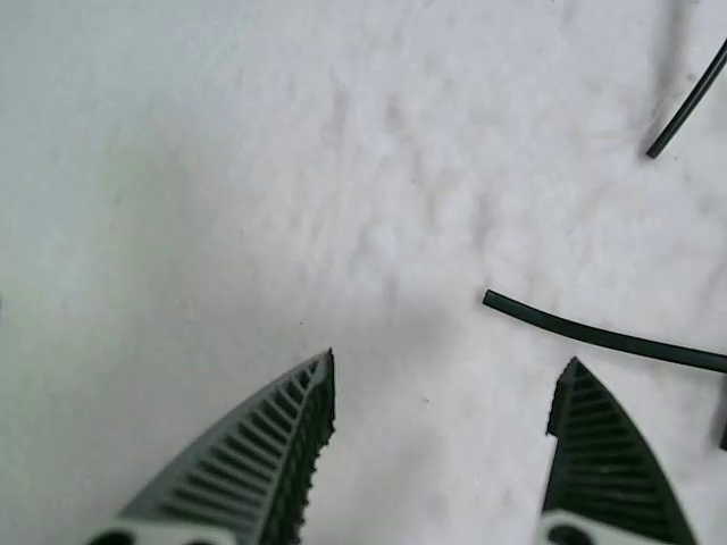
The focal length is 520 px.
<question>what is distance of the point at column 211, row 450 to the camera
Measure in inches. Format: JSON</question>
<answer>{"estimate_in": 3.4}</answer>
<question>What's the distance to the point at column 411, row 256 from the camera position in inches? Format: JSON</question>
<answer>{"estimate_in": 6.2}</answer>
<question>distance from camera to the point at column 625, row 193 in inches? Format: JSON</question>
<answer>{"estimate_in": 6.0}</answer>
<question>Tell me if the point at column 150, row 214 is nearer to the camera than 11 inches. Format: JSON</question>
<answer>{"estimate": true}</answer>
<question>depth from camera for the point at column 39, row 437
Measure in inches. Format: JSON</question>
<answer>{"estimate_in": 6.5}</answer>
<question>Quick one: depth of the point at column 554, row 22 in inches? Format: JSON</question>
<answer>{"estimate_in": 6.4}</answer>
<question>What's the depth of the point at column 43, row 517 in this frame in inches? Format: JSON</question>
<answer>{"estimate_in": 6.3}</answer>
